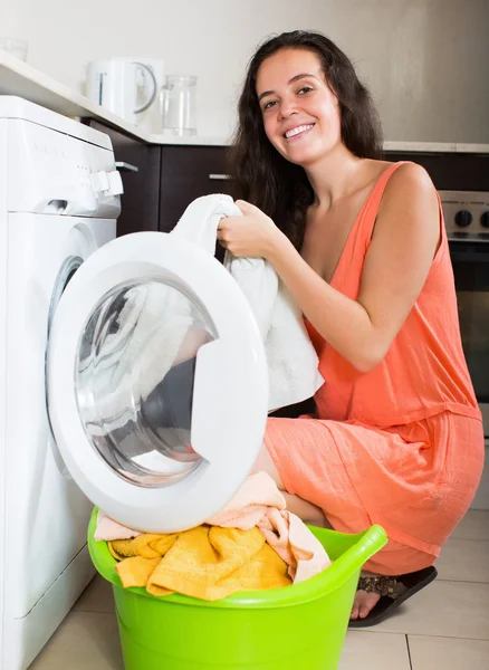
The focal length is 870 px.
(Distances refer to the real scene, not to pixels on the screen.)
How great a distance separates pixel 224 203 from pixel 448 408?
1.92 ft

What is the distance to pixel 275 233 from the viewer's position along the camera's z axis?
151 centimetres

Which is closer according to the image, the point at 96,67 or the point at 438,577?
the point at 438,577

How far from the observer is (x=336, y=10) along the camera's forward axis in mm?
2707

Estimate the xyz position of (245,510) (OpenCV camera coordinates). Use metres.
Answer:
(0.00, 0.27, 1.32)

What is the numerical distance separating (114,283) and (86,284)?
4 cm

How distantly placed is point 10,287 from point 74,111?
24.3 inches

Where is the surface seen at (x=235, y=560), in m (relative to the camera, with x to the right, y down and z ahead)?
(-0.01, 0.32, 1.23)

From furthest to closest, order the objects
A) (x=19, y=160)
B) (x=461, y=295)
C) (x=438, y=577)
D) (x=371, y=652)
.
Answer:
(x=461, y=295), (x=438, y=577), (x=371, y=652), (x=19, y=160)

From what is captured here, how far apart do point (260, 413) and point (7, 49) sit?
166 cm

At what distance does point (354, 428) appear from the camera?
1611mm

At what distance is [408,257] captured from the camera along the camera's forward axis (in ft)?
5.11

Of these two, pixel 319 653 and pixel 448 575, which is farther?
pixel 448 575

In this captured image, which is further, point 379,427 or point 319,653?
point 379,427

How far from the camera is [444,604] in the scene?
1.76m

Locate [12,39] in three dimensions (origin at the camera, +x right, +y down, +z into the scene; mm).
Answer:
(-634, -808, 2381)

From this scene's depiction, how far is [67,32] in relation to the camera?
2.77 meters

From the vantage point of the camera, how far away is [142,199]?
2316 mm

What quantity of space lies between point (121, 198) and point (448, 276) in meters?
0.94

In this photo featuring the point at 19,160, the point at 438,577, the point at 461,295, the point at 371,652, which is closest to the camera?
the point at 19,160

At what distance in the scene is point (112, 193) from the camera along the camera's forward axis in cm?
166

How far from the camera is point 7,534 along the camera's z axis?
135 cm

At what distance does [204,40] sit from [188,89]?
0.64 feet
